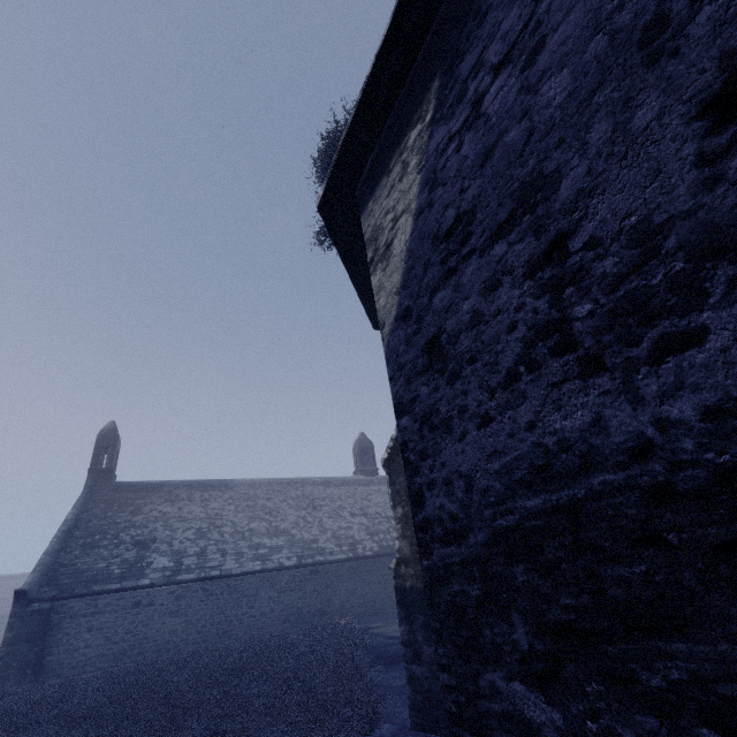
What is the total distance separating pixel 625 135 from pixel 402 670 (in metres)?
10.8

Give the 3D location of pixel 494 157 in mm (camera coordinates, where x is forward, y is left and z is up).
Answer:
(2955, -1011, 1695)

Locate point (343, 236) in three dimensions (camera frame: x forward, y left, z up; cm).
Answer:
(614, 41, 220)

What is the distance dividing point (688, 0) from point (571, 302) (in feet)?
4.98

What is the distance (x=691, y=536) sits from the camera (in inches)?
63.0

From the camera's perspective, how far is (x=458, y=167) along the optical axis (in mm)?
3367

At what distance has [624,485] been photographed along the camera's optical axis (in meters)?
1.85

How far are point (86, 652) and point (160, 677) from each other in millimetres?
8675

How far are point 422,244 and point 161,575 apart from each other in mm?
20532

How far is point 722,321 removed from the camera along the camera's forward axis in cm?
158

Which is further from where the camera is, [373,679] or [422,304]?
[373,679]

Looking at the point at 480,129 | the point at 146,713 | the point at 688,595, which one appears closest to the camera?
the point at 688,595

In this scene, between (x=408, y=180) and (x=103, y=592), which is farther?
(x=103, y=592)

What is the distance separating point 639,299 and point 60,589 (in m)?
22.5

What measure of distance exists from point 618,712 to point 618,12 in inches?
148

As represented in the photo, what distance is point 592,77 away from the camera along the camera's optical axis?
7.38 feet

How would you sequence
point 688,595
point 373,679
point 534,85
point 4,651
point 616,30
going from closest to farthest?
point 688,595
point 616,30
point 534,85
point 373,679
point 4,651

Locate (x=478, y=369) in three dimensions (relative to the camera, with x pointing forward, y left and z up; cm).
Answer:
(287, -86, 0)

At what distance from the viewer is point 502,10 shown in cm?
305

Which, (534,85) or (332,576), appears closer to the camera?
(534,85)

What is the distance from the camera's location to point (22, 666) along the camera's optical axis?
554 inches

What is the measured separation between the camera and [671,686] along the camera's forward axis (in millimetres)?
1608

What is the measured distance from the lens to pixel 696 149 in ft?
5.66
